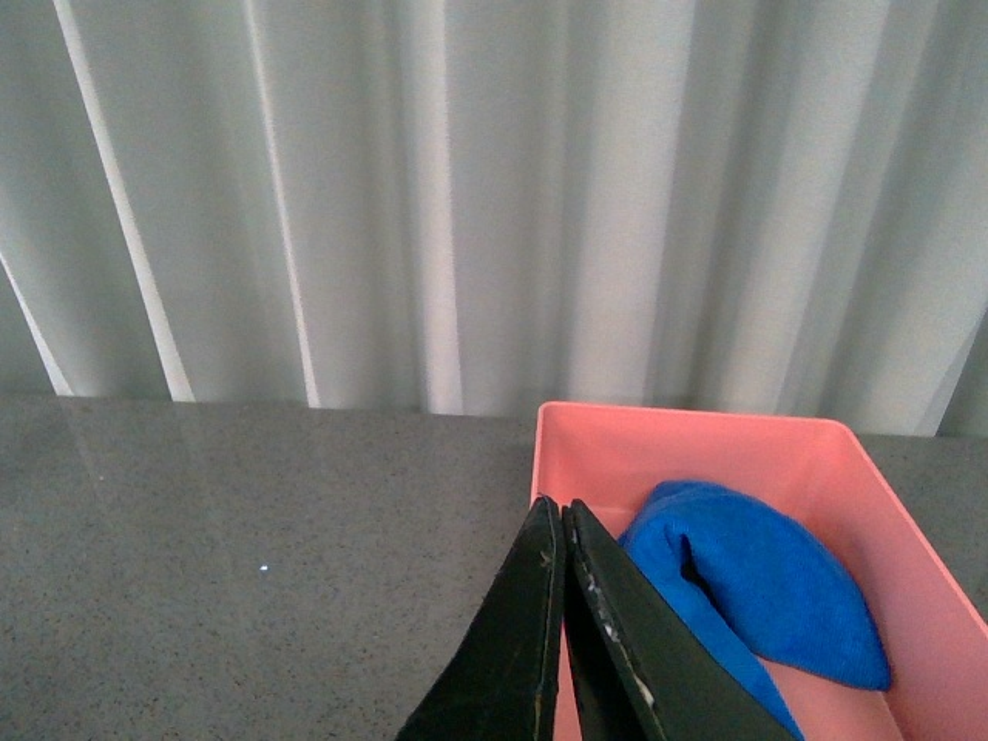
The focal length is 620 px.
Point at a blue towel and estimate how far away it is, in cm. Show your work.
Position in the image: (757, 579)
Endpoints: (668, 482), (836, 681)
Apparent size = √((836 − 668)² + (681 − 482)²) = 260 px
True size ≈ 18.0 cm
Depth = focal length × true size ÷ apparent size = 620 × 18.0 ÷ 260 = 42.9 cm
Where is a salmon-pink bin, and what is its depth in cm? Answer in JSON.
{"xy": [695, 437], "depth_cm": 50.9}
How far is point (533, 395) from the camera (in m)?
0.686
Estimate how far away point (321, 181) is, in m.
0.573
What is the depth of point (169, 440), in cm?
64.5
